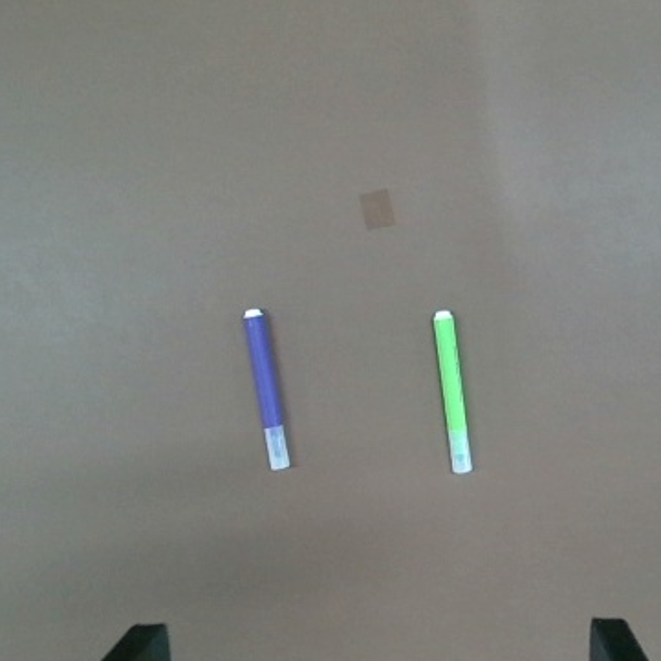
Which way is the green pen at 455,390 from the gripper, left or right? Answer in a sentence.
To grasp the green pen at 455,390, the jaws have to slide right.
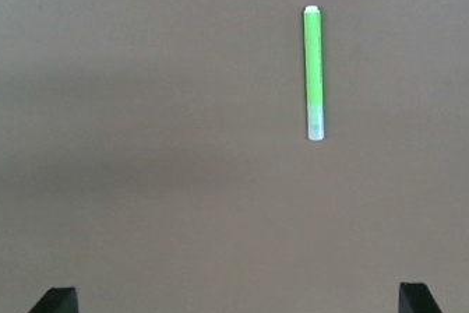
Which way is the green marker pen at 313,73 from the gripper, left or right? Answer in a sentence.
To grasp the green marker pen at 313,73, the jaws have to slide right.
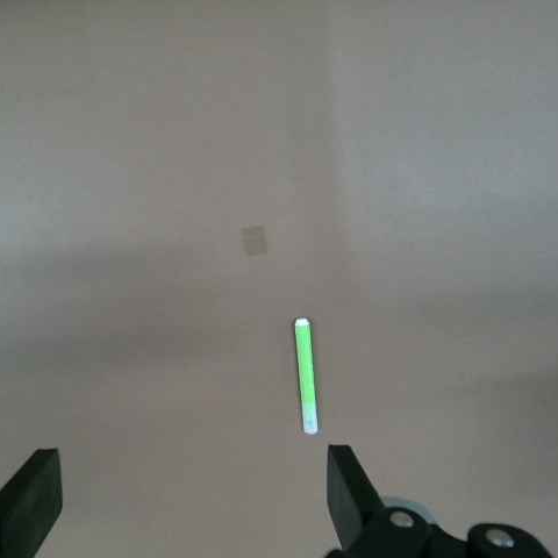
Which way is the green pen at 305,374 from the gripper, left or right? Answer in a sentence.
To grasp the green pen at 305,374, the jaws have to slide right.
